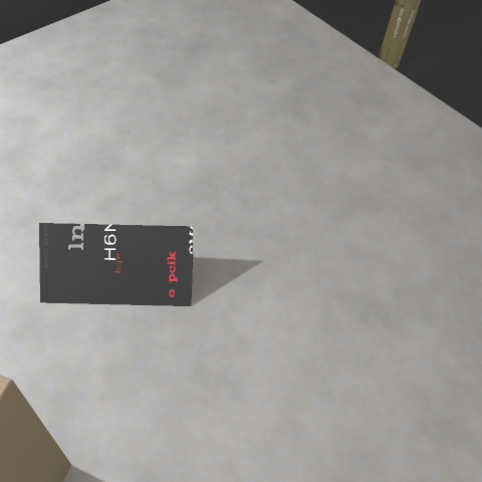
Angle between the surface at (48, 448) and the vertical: 0 deg
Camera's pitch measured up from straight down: 36 deg
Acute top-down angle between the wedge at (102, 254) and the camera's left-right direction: 1 deg
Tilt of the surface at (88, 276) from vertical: 47 deg
